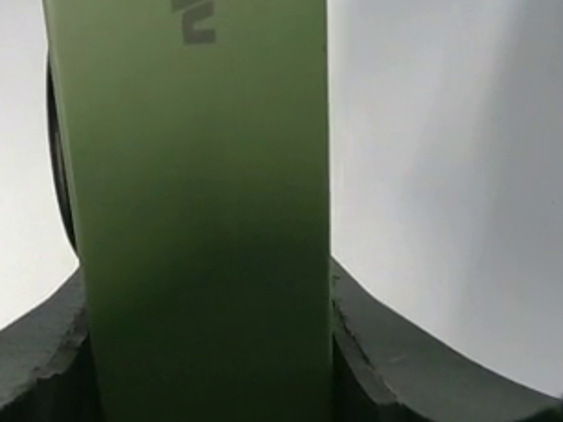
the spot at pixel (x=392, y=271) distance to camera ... 26.3 cm
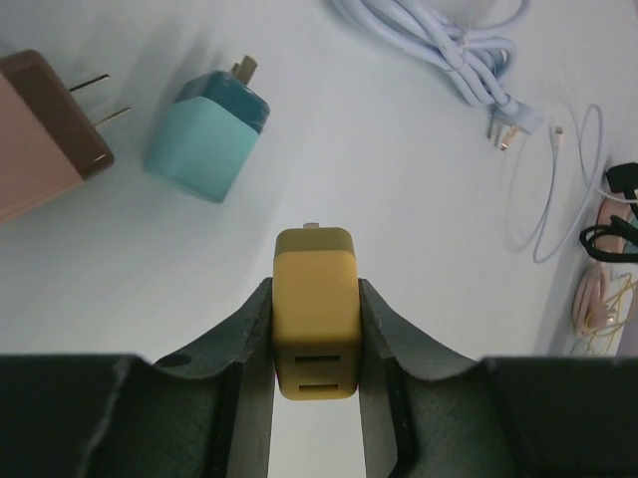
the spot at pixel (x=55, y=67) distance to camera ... 14.1 cm
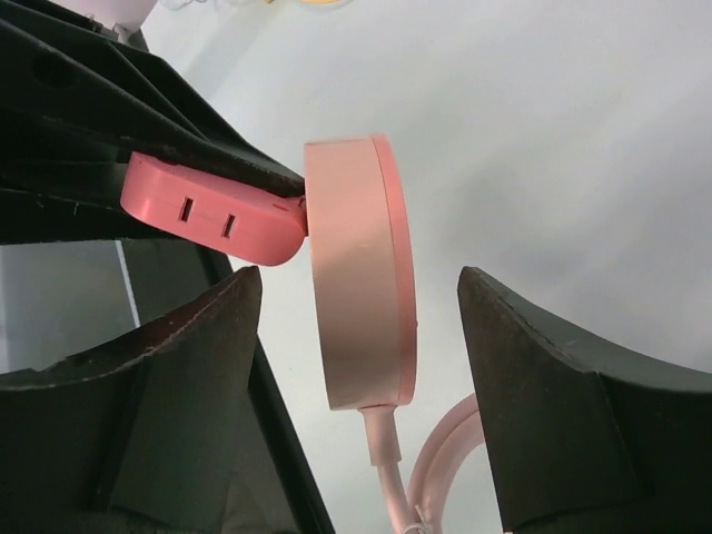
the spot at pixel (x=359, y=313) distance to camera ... 13.6 cm
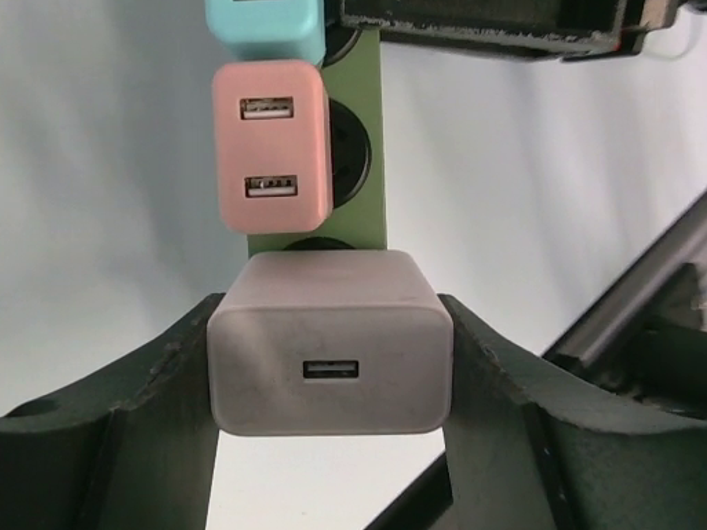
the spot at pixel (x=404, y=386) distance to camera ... 11.6 cm
